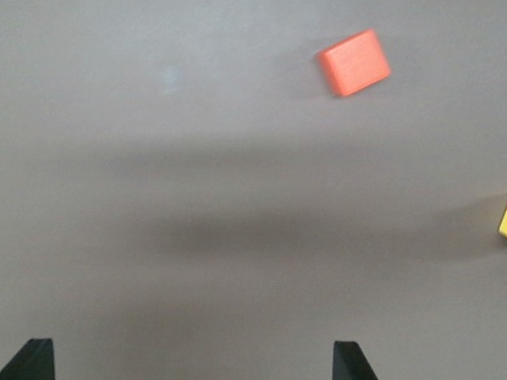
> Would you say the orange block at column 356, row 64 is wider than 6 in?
no
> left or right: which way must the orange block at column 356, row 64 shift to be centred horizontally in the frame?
left
